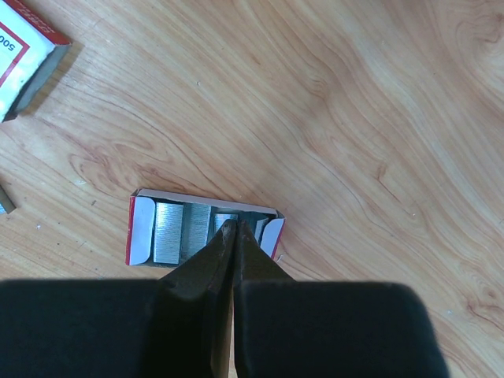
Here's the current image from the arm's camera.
Do you know how wide the staples is, in centimeters?
In reality, the staples is 1.2 cm wide.
The white box and the staples: which is further from the camera?
Of the white box and the staples, the one sitting further away is the staples.
What distance separates the small open tray from the camera, in centimeters?
The small open tray sits 14.3 cm from the camera.
